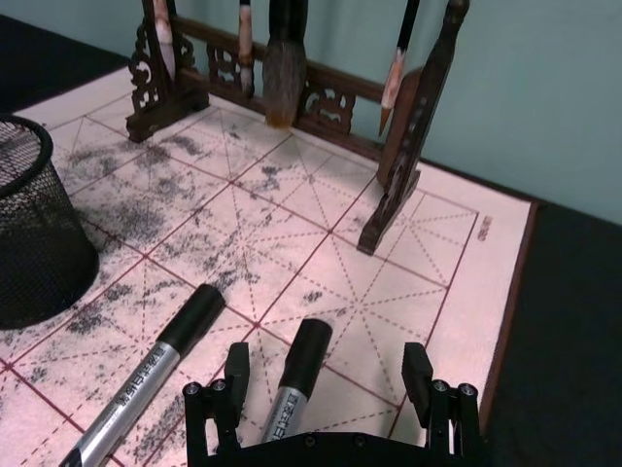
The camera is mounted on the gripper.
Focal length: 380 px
Q1. How far back is the spot at pixel (216, 161) relative to the spot at pixel (72, 226), as seen by the camera, in centimeters? Reply in plain English.
A1. How much farther the spot at pixel (216, 161) is than the spot at pixel (72, 226) from the camera: 12.9 centimeters.

Q2. how far apart the spot at pixel (243, 14) and the spot at pixel (78, 135)
(in centimeters) Reply in plain English.
A2. The straight-line distance between the spot at pixel (243, 14) and the spot at pixel (78, 135) is 21.9 centimeters.

Q3. Is it the spot at pixel (243, 14) or the spot at pixel (311, 379) that's closer to the camera? Reply in plain English.
A3. Between the spot at pixel (311, 379) and the spot at pixel (243, 14), the nearer to the camera turns out to be the spot at pixel (311, 379).

Q4. which of the spot at pixel (131, 24) and the spot at pixel (78, 135) does the camera see from farther away
Reply in plain English.
A4. Looking at the spot at pixel (131, 24) and the spot at pixel (78, 135), the one further back is the spot at pixel (131, 24).

Q5. What depth would a depth sensor at the camera report for the spot at pixel (318, 60), in centimeters? Reply in plain English.
A5. Relative to the camera, the spot at pixel (318, 60) sits at a depth of 40.2 centimeters.

